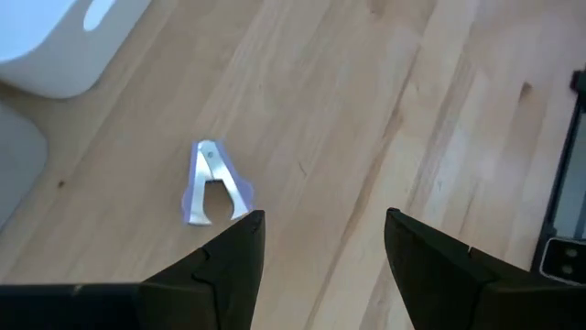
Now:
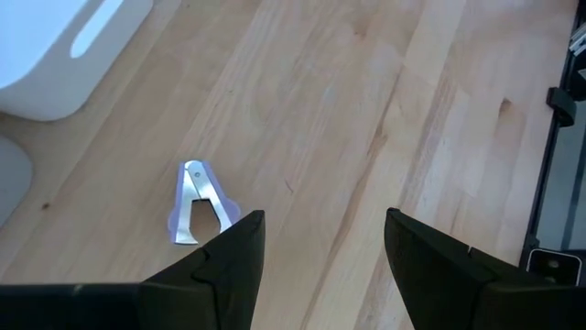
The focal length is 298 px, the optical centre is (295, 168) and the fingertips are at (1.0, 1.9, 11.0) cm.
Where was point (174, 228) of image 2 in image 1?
[188, 209]
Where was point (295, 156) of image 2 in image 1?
[309, 137]
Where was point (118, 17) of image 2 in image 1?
out of view
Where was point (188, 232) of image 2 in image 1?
[201, 213]
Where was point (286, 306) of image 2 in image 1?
[298, 289]
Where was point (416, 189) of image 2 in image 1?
[431, 173]
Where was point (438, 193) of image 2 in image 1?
[453, 178]
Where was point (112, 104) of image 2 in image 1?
[125, 81]
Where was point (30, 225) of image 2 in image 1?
[46, 203]
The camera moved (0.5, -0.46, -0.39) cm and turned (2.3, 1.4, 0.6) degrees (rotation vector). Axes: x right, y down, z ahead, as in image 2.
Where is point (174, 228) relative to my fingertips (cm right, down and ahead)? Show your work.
In image 1: (188, 209)
Lens distortion: small
With the camera's turn undone = (188, 209) rotated by (-2.3, -1.4, -0.6) degrees = (179, 223)
Disparity in x = 179 - 174 = 5 px, too small to triangulate
Depth ≈ 18.2 cm
Right of the camera = (x - centre x) * depth / focal length = (174 - 295) * 18.2 / 298 = -7.4 cm
Down from the camera = (y - centre y) * depth / focal length = (228 - 168) * 18.2 / 298 = 3.7 cm
Offset = (right, down, depth) - fingertips = (-7.4, 3.7, 18.2) - (1.0, 1.9, 11.0) = (-8.4, 1.8, 7.2) cm
Between the fingers? no
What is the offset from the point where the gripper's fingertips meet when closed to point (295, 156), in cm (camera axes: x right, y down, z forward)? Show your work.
In image 1: (309, 137)
Lens distortion: small
With the camera's turn undone = (309, 137) rotated by (-2.3, -1.4, -0.6) degrees = (301, 149)
Disparity in y = 149 - 156 = -7 px, too small to triangulate
Depth ≈ 23.4 cm
Right of the camera = (x - centre x) * depth / focal length = (295 - 295) * 23.4 / 298 = 0.0 cm
Down from the camera = (y - centre y) * depth / focal length = (156 - 168) * 23.4 / 298 = -0.9 cm
Offset = (right, down, depth) - fingertips = (0.0, -0.9, 23.4) - (1.0, 1.9, 11.0) = (-1.0, -2.8, 12.4) cm
Between the fingers? no
